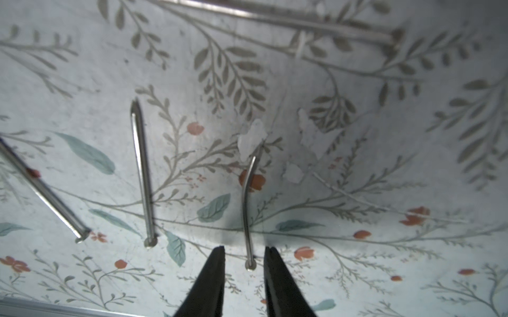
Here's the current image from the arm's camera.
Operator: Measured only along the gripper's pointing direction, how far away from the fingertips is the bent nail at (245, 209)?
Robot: Looks like 0.3 inches.
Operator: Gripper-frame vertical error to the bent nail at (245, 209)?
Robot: It's 0.9 inches up in the gripper's frame.
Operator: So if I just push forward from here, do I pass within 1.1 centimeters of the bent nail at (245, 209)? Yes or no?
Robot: No.
